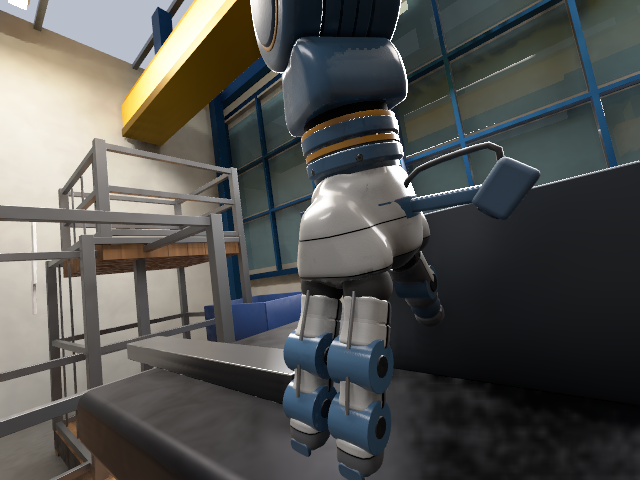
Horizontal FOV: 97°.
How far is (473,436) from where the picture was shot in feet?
0.60

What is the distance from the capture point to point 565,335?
0.701ft

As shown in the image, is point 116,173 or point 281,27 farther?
point 116,173

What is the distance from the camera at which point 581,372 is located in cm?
20.8

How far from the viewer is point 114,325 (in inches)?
133.51

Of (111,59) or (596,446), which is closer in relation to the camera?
(596,446)

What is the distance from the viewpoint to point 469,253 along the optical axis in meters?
0.26

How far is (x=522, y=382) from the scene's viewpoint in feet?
0.77

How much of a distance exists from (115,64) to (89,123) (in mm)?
1020

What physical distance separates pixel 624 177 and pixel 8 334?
419.5 centimetres

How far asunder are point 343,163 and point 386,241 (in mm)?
47

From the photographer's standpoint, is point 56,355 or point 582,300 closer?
point 582,300

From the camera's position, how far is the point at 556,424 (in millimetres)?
184

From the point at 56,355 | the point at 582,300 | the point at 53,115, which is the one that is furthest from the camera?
the point at 53,115

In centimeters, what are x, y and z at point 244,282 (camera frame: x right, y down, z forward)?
(-55.2, 31.1, 209.1)

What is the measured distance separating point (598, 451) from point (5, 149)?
14.831ft

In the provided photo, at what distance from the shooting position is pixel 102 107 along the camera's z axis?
145.67 inches

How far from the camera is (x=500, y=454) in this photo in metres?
0.16

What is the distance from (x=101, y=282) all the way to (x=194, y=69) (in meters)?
2.62

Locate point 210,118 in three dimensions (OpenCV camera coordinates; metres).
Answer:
(-1.813, -2.012, 4.733)

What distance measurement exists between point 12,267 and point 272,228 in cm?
270.4

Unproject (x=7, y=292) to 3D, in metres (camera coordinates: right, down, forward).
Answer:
(-3.045, 0.512, 2.785)

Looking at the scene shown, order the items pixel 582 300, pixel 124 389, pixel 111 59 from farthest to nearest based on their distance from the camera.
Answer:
pixel 111 59
pixel 124 389
pixel 582 300
